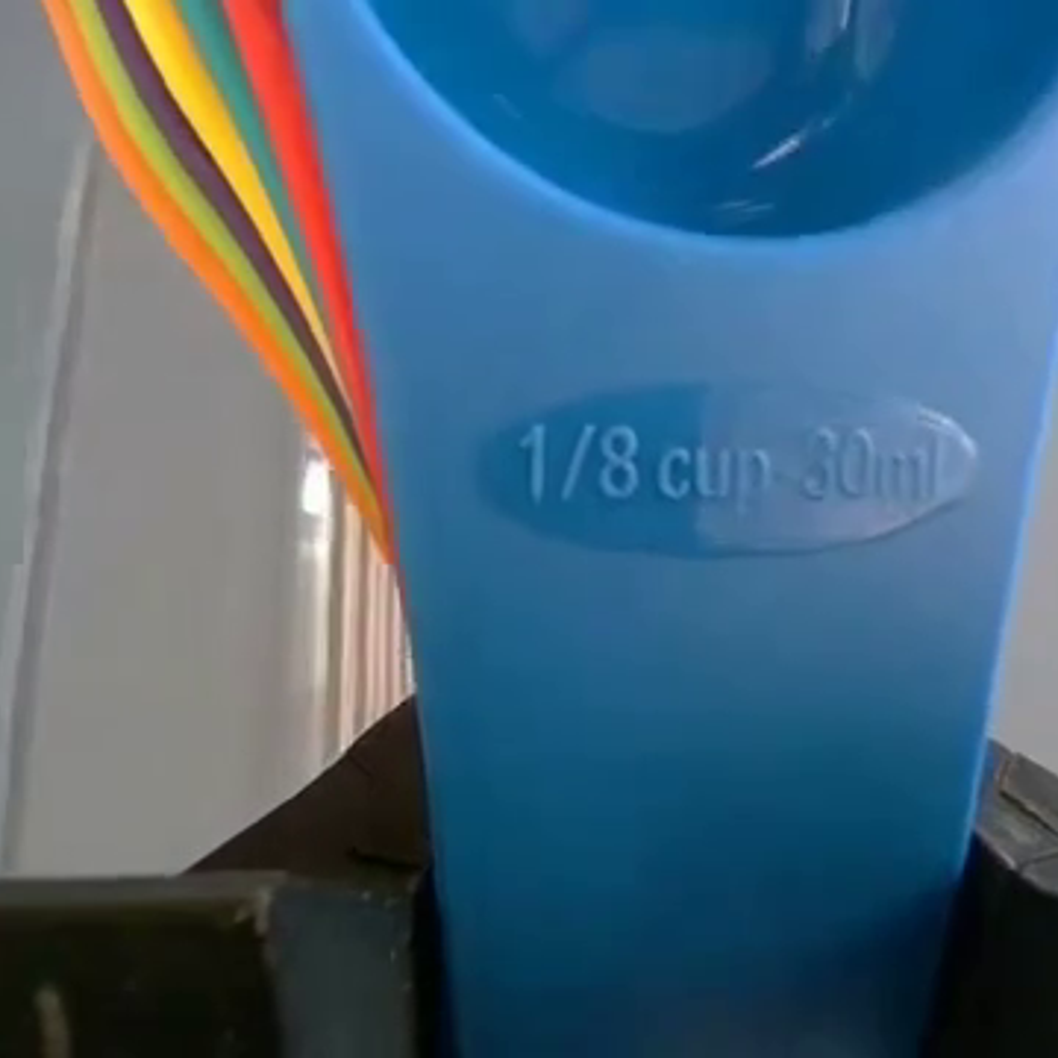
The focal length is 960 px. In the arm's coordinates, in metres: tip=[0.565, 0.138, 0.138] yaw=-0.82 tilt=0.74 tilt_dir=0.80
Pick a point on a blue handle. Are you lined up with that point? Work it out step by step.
Blue handle: at (733, 589)
Going straight down, the gripper lands at: (679, 696)
Gap right in the image ≈ 0.000 m
Gap up in the image ≈ -0.006 m (measured in the arm's xy plane; from this camera angle, the point appears above the landing spot)
Image right, in the arm's axes = (cos(yaw), sin(yaw)) = (cos(-0.82), sin(-0.82)) = (0.682, -0.731)
Image up, in the arm's axes = (-sin(yaw), cos(yaw)) = (0.731, 0.682)
Move = gap right × image right + gap up × image up = 0.000 × (0.682, -0.731) + (-0.006) × (0.731, 0.682) = (-0.004, -0.004) m
New position = tip + move = (0.565, 0.138) + (-0.004, -0.004) = (0.561, 0.134) m
Distance to move = √((-0.004)² + (-0.004)²) = 0.006 m
Lined up (within 0.02 m)? 0.006 < 0.02, so yes
